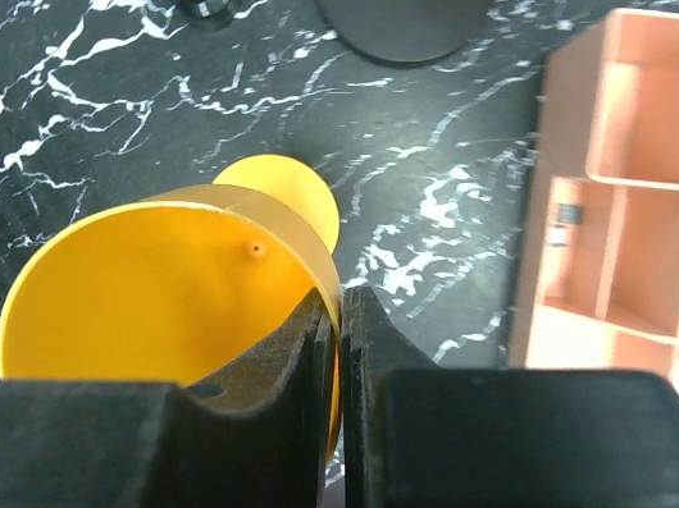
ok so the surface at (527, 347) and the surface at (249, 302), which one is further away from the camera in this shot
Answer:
The surface at (527, 347)
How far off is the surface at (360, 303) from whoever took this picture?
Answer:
124 millimetres
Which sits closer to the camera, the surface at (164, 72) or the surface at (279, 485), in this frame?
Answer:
The surface at (279, 485)
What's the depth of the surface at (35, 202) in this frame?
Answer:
352 millimetres
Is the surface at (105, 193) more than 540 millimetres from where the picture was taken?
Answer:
No
